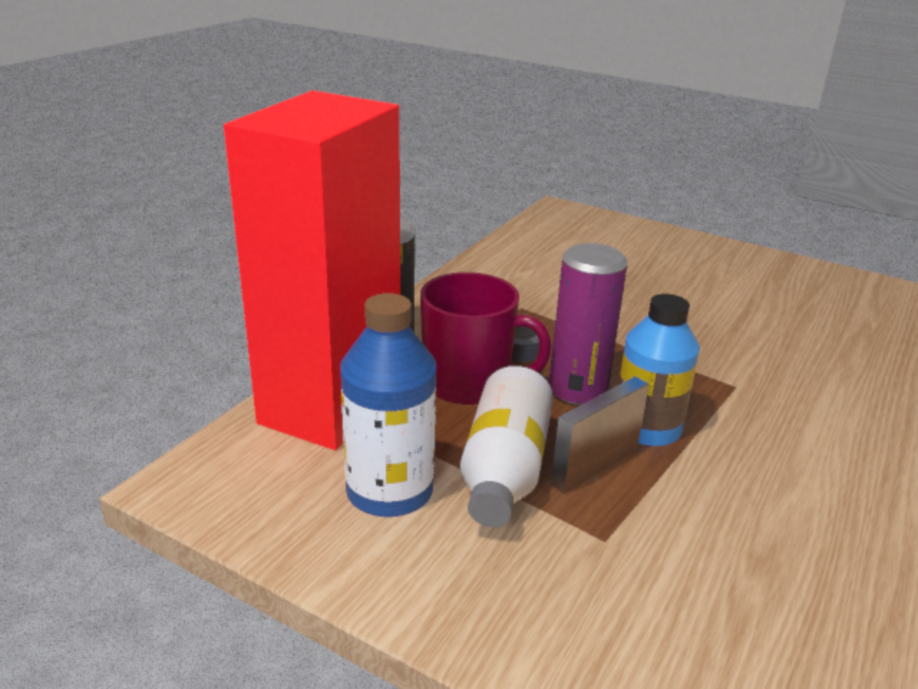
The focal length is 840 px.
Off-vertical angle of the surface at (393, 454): 0 deg
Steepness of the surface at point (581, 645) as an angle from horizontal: 0 deg
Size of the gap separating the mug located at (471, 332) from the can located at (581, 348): 6 millimeters
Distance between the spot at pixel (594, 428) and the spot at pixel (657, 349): 83 millimeters
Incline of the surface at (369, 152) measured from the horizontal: 90 deg
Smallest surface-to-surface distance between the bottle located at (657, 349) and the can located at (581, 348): 16 millimeters
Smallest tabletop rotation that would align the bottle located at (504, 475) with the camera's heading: 10 deg
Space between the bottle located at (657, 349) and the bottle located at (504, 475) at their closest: 56 millimeters
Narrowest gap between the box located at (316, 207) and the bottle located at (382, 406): 29 millimeters
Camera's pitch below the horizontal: 31 deg
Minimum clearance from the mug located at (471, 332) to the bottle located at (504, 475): 20 millimeters
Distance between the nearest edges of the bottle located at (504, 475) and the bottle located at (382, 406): 20 millimeters
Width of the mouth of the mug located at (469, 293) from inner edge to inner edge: 77 millimeters
